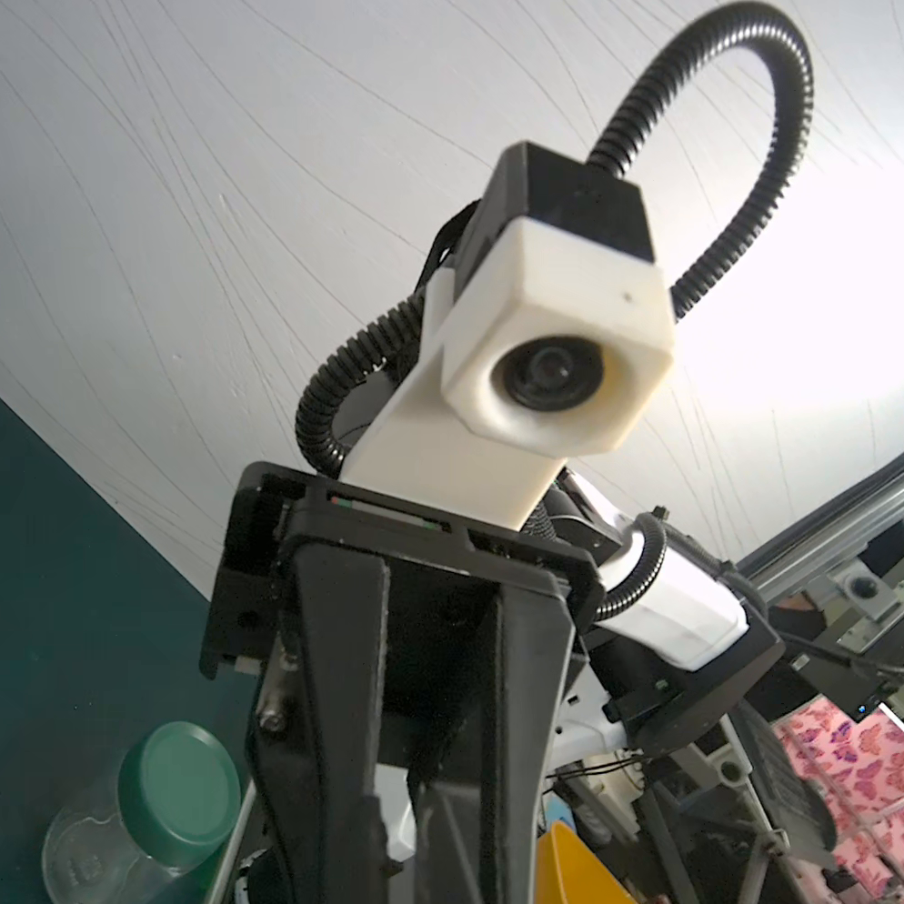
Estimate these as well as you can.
Query: If the image is split into two equal columns numbered 0 and 1 from the right, which holds the green lid, column 1 or column 0?
Result: Column 1.
Query: Would cropping away the left half of this picture keep the green lid in view?
Result: No.
